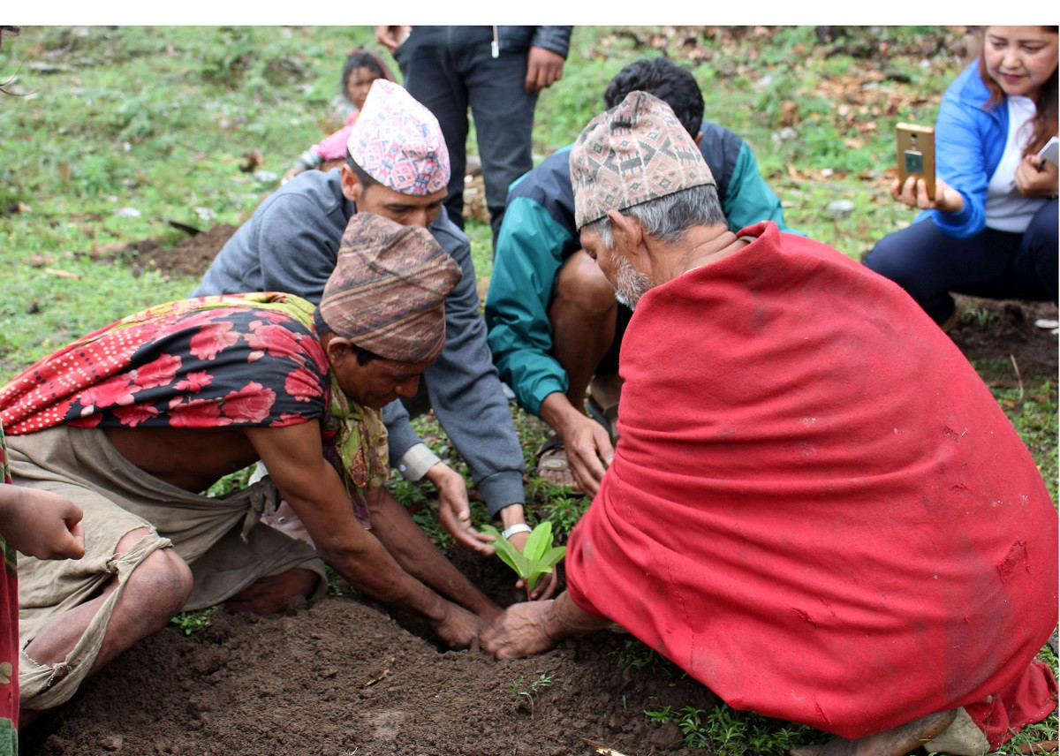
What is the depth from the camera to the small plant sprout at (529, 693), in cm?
252.7
